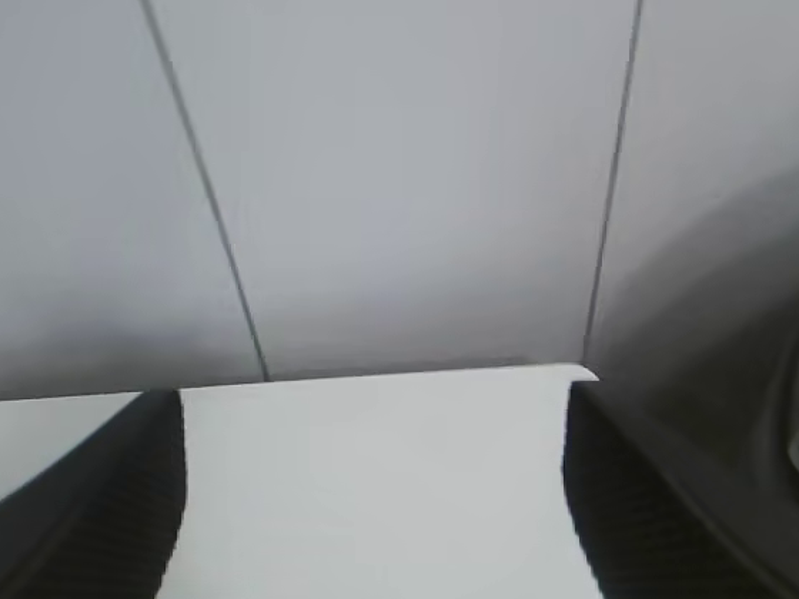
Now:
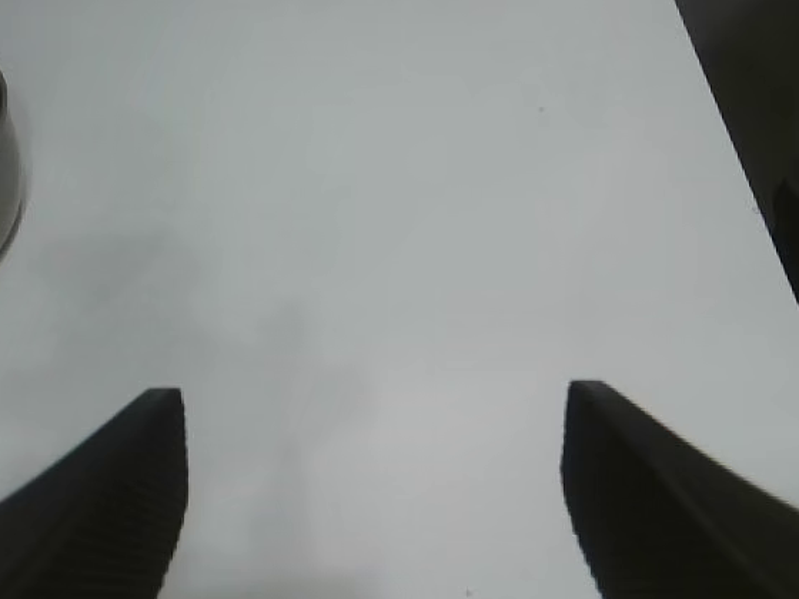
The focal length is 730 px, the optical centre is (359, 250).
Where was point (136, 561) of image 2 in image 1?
on the gripper
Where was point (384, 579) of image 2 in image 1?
out of view
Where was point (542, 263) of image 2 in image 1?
out of view
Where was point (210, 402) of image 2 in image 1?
out of view
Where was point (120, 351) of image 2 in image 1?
out of view
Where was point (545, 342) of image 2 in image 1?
out of view
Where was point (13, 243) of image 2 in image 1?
out of view
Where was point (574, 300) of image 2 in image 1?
out of view
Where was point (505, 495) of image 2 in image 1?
out of view
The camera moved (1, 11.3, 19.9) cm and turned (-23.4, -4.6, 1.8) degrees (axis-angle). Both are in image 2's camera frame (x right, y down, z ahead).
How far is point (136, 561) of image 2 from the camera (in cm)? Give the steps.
Match in image 1: it moves with the camera, so can't triangulate
Depth by eye ≈ 9.9 cm
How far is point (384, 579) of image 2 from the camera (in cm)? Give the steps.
Match in image 1: out of view, so can't triangulate
Depth by eye ≈ 30.5 cm
